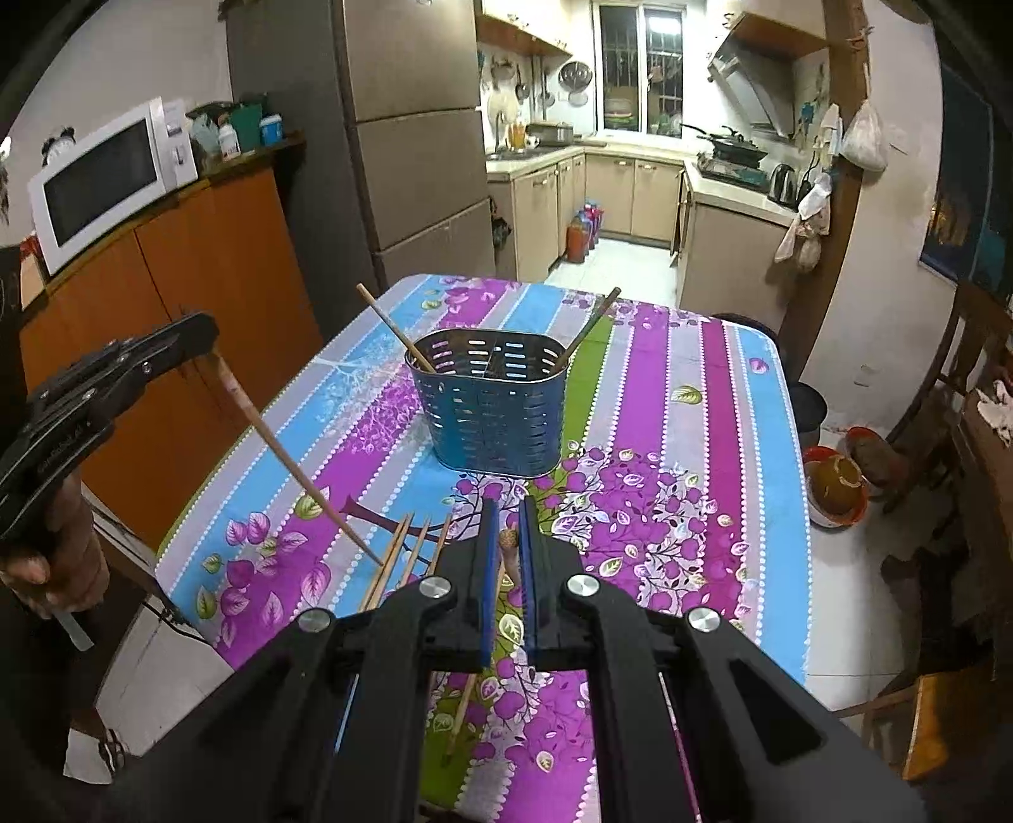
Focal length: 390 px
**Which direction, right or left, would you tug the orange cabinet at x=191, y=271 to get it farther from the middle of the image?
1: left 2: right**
1

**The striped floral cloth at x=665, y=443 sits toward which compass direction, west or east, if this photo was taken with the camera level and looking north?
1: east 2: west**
1

